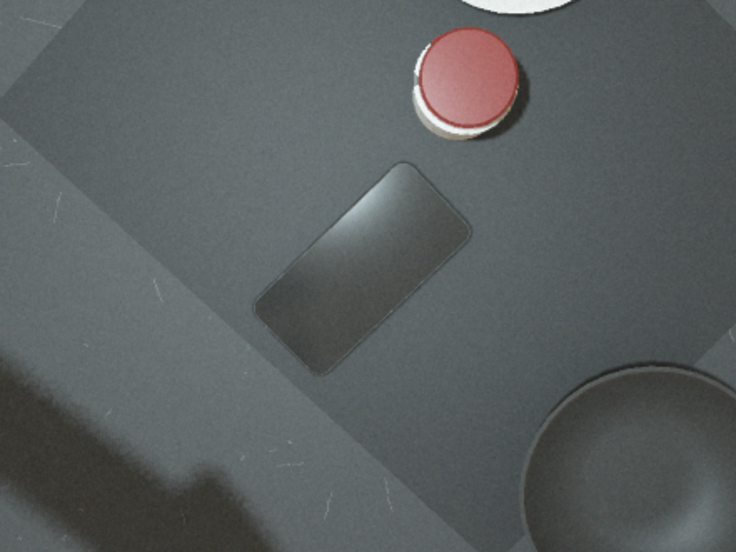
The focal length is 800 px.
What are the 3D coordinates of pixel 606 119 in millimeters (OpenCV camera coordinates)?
(164, -108, 545)

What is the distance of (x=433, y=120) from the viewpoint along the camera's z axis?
18.68 inches

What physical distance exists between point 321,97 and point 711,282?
0.302 m

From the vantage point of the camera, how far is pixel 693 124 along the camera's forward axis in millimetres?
542

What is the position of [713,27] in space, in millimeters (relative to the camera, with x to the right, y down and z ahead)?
(235, -169, 534)

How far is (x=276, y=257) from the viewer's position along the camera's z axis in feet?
1.860

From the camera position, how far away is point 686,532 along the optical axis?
56.9cm

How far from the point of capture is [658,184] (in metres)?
0.549

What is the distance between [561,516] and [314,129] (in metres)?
0.324

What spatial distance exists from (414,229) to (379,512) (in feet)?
0.684

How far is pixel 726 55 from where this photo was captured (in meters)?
0.536

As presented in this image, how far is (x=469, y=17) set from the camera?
541 millimetres

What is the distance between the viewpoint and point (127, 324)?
0.578 m
